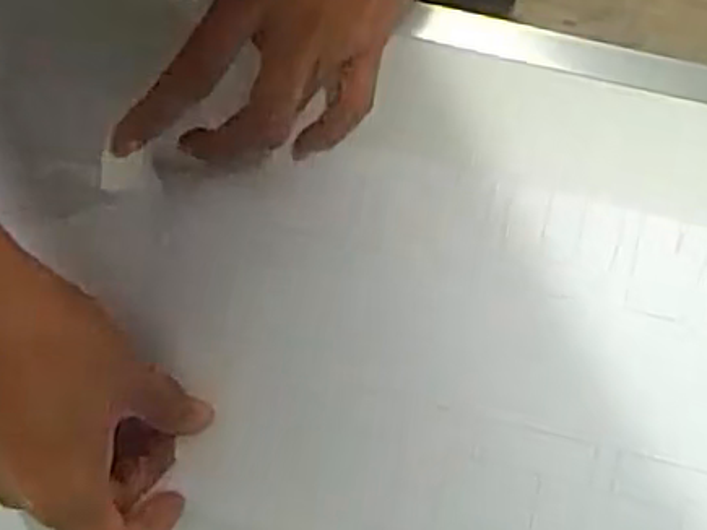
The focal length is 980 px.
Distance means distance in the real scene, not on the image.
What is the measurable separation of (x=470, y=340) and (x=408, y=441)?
5.8cm

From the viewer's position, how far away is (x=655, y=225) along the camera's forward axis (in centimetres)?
48.2

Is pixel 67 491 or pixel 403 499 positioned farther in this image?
pixel 403 499

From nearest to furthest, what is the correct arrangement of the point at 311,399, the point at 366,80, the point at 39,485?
the point at 39,485, the point at 366,80, the point at 311,399

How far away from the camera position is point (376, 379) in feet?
1.58

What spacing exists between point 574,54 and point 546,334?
14.6 centimetres

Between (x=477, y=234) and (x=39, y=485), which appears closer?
(x=39, y=485)

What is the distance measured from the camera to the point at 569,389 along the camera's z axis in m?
0.48

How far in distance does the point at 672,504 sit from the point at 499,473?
3.13 inches

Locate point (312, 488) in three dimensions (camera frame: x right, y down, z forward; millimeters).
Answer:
(-20, 108, 472)

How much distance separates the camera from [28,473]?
1.223 feet

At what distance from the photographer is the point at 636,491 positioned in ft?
1.52

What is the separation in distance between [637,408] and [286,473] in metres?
0.17

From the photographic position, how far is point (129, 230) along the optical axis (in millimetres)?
464

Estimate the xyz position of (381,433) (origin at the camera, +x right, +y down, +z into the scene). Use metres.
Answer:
(0.013, 0.082, 0.479)

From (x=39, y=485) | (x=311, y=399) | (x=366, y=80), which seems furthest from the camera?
(x=311, y=399)

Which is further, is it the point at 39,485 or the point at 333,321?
the point at 333,321

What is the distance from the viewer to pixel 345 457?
47.6cm

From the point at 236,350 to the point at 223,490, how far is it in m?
0.07

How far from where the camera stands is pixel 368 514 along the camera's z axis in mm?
470

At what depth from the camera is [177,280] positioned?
0.47 m

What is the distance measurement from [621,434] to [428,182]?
0.497 feet

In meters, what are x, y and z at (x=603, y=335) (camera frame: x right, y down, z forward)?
(0.120, 0.034, 0.478)
